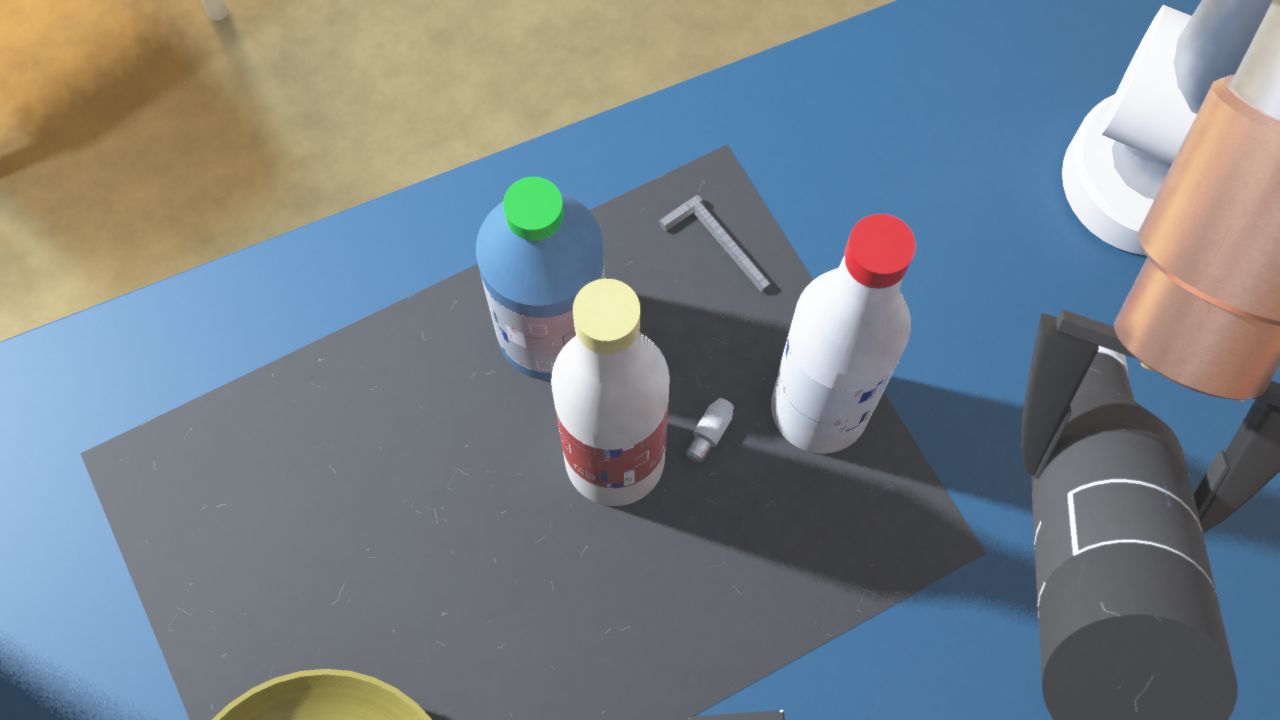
Estimate, in the real 3D scene, the distance from the hex key at (719, 236) to the bottle at (845, 340). (in cm) 20.9
How much further away from here is the spot at pixel (173, 316) than the bottle at (845, 340), in cm? 17.9
The spot at pixel (1214, 108): more than 89 cm from the lens or not? Return a boolean. False
When you look at this picture and think about how far things are from the camera, which would you say is nearer, the spot at pixel (866, 323) or the hex key at (719, 236)? spot at pixel (866, 323)
How much distance lies between the spot at pixel (866, 323) and the spot at pixel (279, 592), point to point, in cm? 37.7
what is distance of the spot at pixel (1187, 202) to the camera
(in cm) 47.3
distance camera the spot at pixel (1165, 634)
(in cm) 43.9
